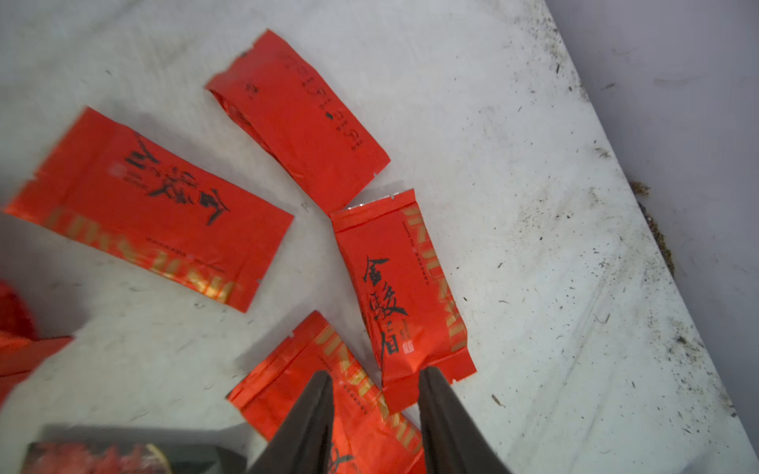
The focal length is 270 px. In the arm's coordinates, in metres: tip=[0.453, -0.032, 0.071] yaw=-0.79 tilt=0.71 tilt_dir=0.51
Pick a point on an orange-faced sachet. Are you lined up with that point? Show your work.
Orange-faced sachet: at (409, 311)
Spot straight below the gripper: (356, 354)
Offset right in the picture ≈ 0.027 m
Offset up in the picture ≈ 0.021 m
Picture right, in the arm's axes = (cos(yaw), sin(yaw)) = (cos(-0.79), sin(-0.79)) = (0.704, -0.710)
Picture up, in the arm's axes = (-sin(yaw), cos(yaw)) = (0.710, 0.704)
Move = offset right · picture right + offset up · picture up = 0.027 · (0.704, -0.710) + 0.021 · (0.710, 0.704) = (0.034, -0.004) m
Target = tip + move = (0.453, -0.032) + (0.034, -0.004) = (0.487, -0.036) m
Length of the move = √(0.034² + (-0.004)²) = 0.034 m
Lined up (within 0.02 m)? 0.034 ≥ 0.02, so no
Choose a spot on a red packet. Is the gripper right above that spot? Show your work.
Red packet: at (272, 93)
Spot straight below the gripper: (356, 354)
Offset right in the picture ≈ -0.052 m
Offset up in the picture ≈ 0.131 m
Picture right, in the arm's axes = (cos(yaw), sin(yaw)) = (cos(-0.79), sin(-0.79)) = (0.704, -0.710)
Picture up, in the arm's axes = (-sin(yaw), cos(yaw)) = (0.710, 0.704)
Move = offset right · picture right + offset up · picture up = -0.052 · (0.704, -0.710) + 0.131 · (0.710, 0.704) = (0.056, 0.129) m
Target = tip + move = (0.453, -0.032) + (0.056, 0.129) = (0.509, 0.097) m
Length of the move = √(0.056² + 0.129²) = 0.141 m
Lined up (within 0.02 m)? 0.141 ≥ 0.02, so no
